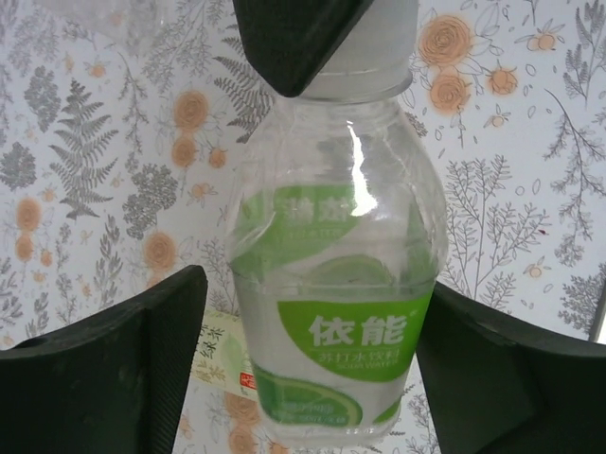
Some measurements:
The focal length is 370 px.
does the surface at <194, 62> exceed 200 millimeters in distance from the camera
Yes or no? Yes
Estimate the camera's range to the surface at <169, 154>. 377 millimeters
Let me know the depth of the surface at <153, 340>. 97 millimeters
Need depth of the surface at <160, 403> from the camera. 103 millimeters
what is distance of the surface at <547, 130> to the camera 273 millimeters
